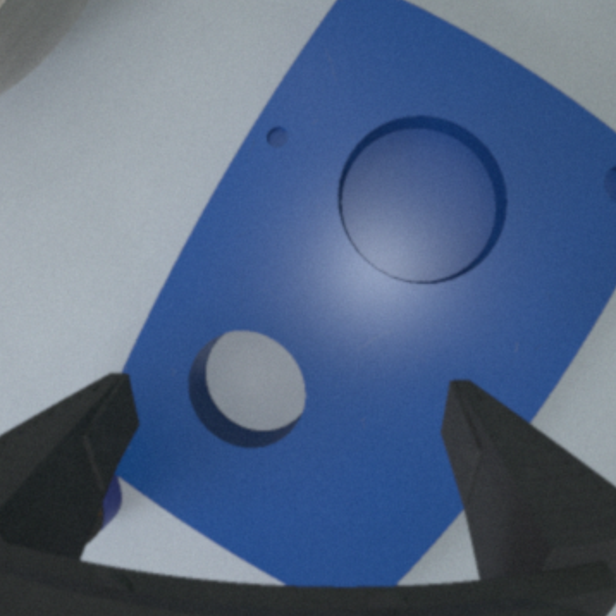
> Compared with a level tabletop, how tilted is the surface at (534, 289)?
0 degrees
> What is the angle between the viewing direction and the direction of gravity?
11 degrees
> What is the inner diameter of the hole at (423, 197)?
5 centimetres
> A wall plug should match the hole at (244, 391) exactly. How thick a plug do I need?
4 centimetres
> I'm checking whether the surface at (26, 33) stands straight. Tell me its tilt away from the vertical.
9 degrees
